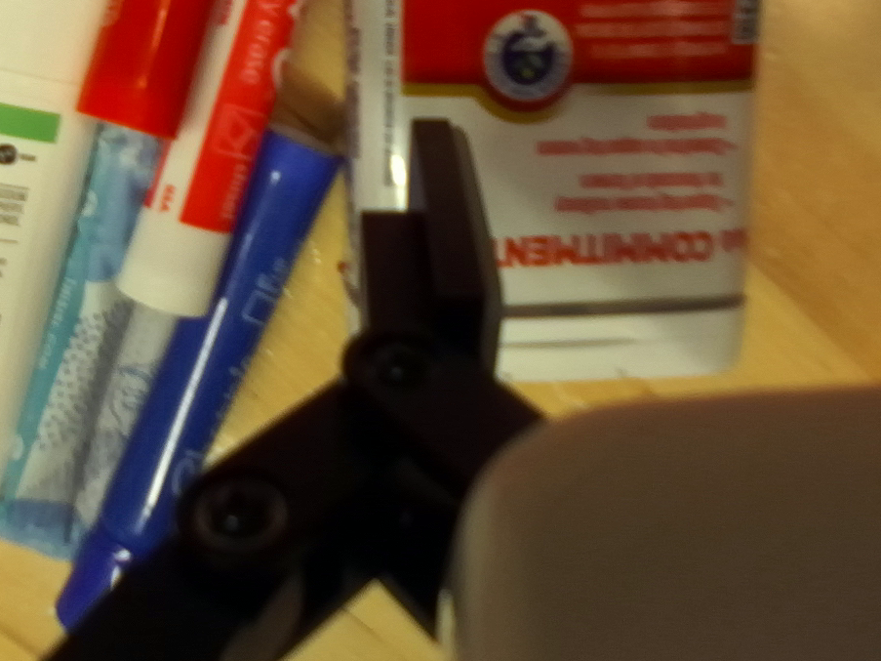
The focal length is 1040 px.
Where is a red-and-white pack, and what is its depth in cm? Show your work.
Location: (609, 148)
Edges: (350, 140), (749, 140)
Span in the image = 749 - 350 = 399 px
True span ≈ 6.8 cm
Distance = focal length × true span / span in the image = 1040 × 6.8 / 399 = 17.7 cm
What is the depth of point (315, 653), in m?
0.240
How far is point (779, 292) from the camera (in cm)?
22.7
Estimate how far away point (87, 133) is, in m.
0.189
